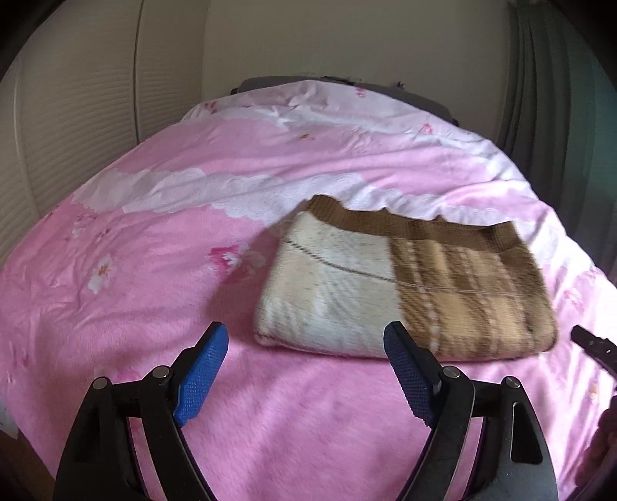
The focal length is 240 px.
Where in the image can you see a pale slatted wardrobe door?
[69,115]

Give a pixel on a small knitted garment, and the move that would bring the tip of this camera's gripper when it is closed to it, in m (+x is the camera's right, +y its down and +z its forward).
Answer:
(405,285), offset (0.102, -0.011, 0.094)

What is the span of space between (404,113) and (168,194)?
0.698m

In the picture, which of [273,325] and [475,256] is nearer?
[273,325]

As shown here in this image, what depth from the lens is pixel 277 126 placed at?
548 millimetres

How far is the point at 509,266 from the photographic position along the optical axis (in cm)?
24.6

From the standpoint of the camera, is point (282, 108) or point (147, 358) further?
point (282, 108)

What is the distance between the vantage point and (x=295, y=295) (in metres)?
0.189

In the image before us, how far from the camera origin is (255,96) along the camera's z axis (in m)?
0.700

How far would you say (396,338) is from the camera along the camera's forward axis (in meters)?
0.096

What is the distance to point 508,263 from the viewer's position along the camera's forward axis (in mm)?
249

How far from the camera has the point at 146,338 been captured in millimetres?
172

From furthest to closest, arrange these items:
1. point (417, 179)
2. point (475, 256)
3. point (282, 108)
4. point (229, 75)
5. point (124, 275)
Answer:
point (229, 75) → point (282, 108) → point (417, 179) → point (475, 256) → point (124, 275)

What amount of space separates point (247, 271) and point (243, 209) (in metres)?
0.108

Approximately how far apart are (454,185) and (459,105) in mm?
2058

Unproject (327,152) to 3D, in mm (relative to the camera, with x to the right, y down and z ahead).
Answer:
(49, -234, 469)

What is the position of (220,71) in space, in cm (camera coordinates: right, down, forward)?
(-77.0, -174.7, 155.3)

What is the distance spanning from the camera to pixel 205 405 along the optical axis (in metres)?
0.140

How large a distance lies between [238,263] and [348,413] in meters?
0.188

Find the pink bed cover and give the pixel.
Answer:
(154, 269)
